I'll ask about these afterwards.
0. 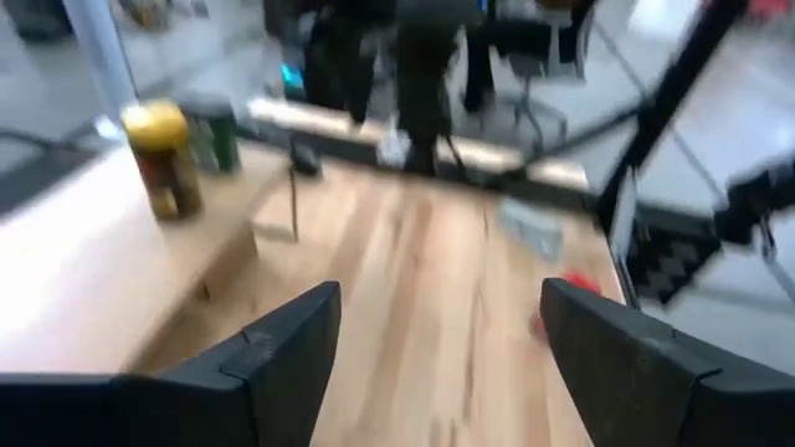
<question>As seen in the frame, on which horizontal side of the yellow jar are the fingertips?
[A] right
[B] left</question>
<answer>A</answer>
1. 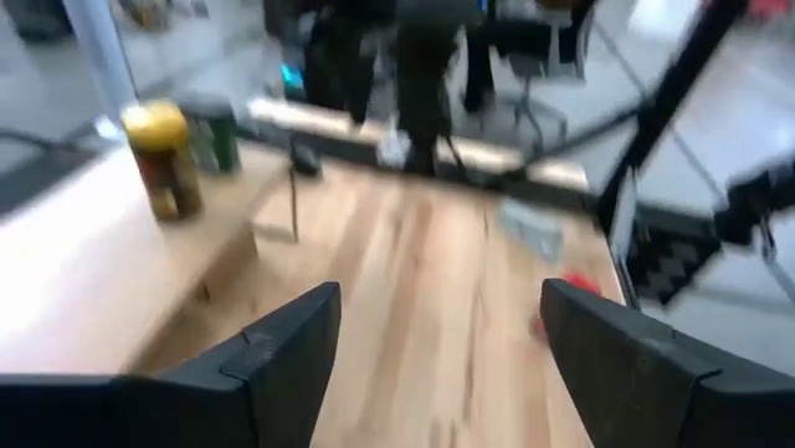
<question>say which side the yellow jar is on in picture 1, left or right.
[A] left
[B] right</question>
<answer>A</answer>
